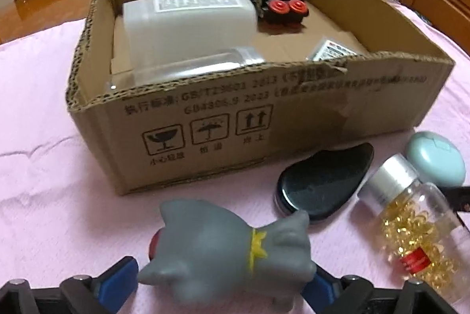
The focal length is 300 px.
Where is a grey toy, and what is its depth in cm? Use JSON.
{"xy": [205, 253], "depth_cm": 11.7}
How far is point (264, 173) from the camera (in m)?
0.19
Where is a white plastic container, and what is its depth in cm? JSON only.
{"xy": [168, 29], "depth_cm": 15.4}
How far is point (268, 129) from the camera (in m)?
0.16
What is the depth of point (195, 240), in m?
0.12
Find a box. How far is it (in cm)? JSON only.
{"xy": [195, 128], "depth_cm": 14.5}
